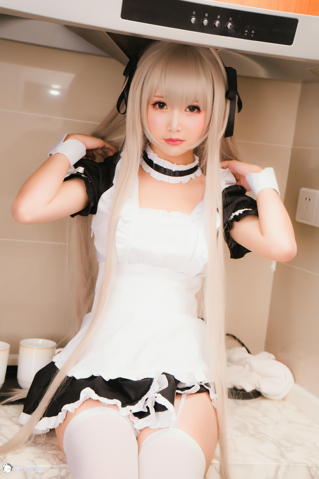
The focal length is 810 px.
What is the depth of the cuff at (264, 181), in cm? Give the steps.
Edge pixels: (272, 167), (279, 195)
True size ≈ 5.9 cm
Size in pixels = √((279 − 272)² + (195 − 167)²) = 29 px
Distance from the camera = focal length × true size / size in pixels = 810 × 5.9 / 29 = 164.8 cm
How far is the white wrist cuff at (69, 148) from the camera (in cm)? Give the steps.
Edge pixels: (55, 143), (79, 159)
True size ≈ 5.9 cm
Size in pixels = √((79 − 55)² + (159 − 143)²) = 29 px
Distance from the camera = focal length × true size / size in pixels = 810 × 5.9 / 29 = 164.8 cm
